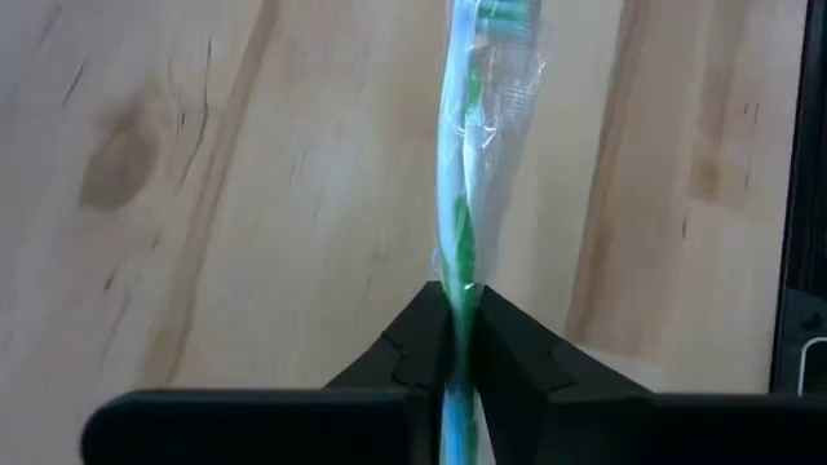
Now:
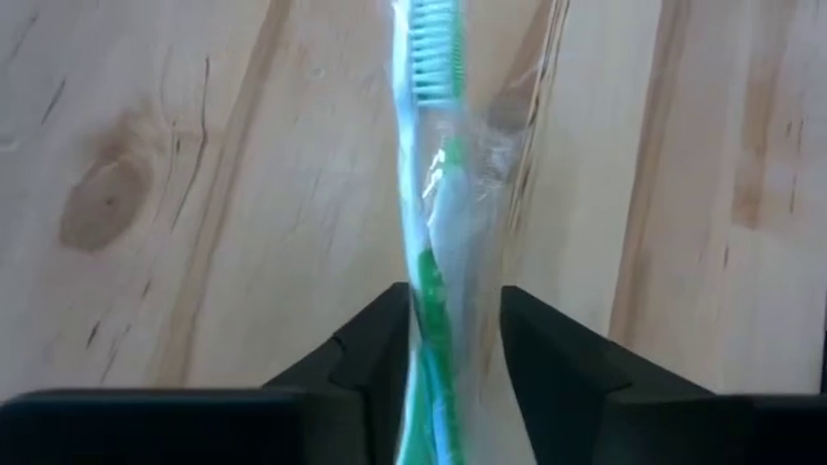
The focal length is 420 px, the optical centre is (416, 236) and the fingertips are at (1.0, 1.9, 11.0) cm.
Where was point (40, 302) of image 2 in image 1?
[62, 255]
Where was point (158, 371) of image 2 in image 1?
[163, 321]
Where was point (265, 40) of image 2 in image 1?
[260, 28]
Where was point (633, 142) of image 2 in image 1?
[597, 122]
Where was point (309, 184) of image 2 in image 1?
[298, 156]
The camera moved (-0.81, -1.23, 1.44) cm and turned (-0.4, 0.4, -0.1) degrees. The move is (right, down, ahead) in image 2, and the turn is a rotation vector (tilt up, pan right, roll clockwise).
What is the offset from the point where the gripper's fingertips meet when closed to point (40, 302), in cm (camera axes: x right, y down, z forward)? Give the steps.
Match in image 1: (62, 255)
Lens distortion: small
Corrected for the turn = (62, 255) rotated by (0.4, -0.4, 0.1) degrees = (57, 252)
Parallax in y = 252 - 302 = -50 px
Pixels from centre = 252 - 236 = 16 px
Depth = (focal length · move down - pixels from centre · move ahead) / parallax = (420 · (-1.23) - 16 · 1.44) / (-50) = (-516.6 - 23.04) / (-50) = -539.64 / (-50) = 10.8 cm
Right of the camera = (x - centre x) · depth / focal length = (40 - 416) · 10.8 / 420 = -9.7 cm
Down from the camera = (y - centre y) · depth / focal length = (302 - 236) · 10.8 / 420 = 1.7 cm
Offset = (right, down, depth) - fingertips = (-9.7, 1.7, 10.8) - (1.0, 1.9, 11.0) = (-10.7, -0.2, -0.2) cm
Is that point where the fingertips would close? no
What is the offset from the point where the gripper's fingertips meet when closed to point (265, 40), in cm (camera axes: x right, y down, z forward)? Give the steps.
Match in image 1: (260, 28)
Lens distortion: small, but the parallax is too slight for a reliable depth
Depth ≈ 12.1 cm
Right of the camera = (x - centre x) · depth / focal length = (265 - 416) · 12.1 / 420 = -4.4 cm
Down from the camera = (y - centre y) · depth / focal length = (40 - 236) · 12.1 / 420 = -5.6 cm
Offset = (right, down, depth) - fingertips = (-4.4, -5.6, 12.1) - (1.0, 1.9, 11.0) = (-5.4, -7.5, 1.1) cm
Is that point where the fingertips would close? no
